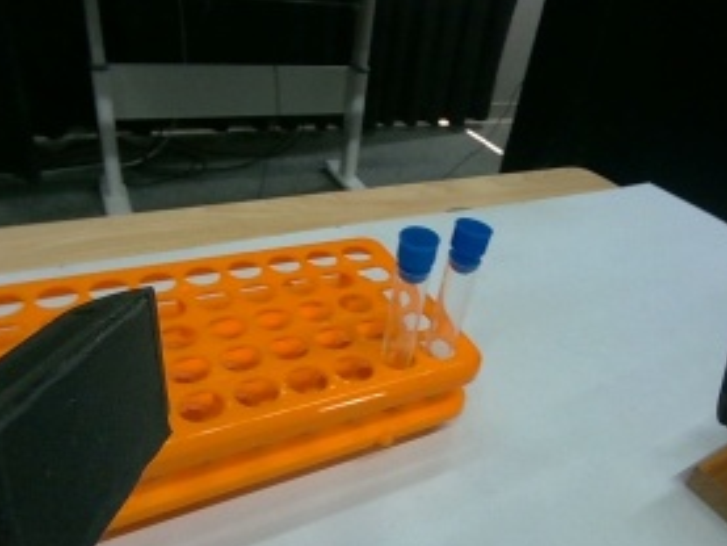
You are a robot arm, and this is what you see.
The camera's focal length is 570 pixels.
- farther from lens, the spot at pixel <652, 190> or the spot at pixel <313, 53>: The spot at pixel <313, 53>
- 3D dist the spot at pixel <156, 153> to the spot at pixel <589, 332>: 1854 millimeters
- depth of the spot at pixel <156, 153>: 1968 millimeters
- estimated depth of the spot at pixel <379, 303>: 300 millimeters
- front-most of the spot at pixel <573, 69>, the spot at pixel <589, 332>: The spot at pixel <589, 332>
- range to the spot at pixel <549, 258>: 467 millimeters
